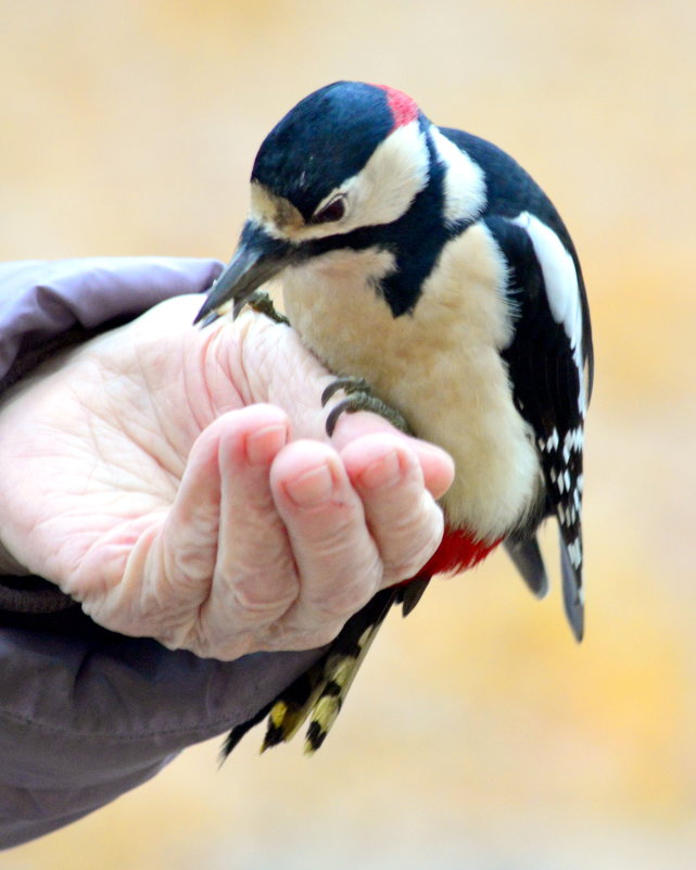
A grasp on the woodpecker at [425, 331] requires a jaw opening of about 7.8 cm.
